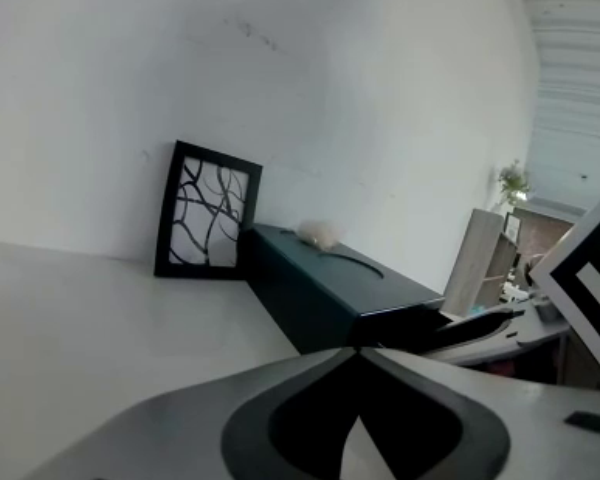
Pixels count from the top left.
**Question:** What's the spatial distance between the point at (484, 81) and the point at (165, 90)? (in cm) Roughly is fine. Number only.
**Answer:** 92

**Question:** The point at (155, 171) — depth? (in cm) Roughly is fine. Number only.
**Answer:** 26

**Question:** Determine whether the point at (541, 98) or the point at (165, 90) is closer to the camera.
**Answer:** point at (165, 90)

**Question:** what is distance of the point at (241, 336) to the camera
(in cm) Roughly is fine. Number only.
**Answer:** 20

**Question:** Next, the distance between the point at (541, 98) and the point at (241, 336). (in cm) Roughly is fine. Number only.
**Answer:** 283

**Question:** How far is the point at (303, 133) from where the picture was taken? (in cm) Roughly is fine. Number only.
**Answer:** 33

